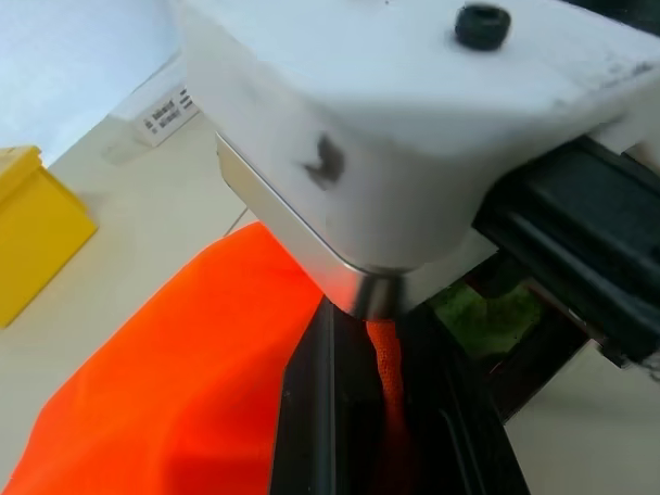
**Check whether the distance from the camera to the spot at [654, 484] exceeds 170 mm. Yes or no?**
No

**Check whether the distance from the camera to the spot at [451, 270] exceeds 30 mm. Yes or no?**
Yes

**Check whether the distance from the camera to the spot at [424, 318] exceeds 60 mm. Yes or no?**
Yes

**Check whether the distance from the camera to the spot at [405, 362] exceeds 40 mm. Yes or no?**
Yes

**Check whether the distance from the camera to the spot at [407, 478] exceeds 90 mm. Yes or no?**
No

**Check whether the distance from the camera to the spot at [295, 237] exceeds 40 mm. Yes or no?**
Yes

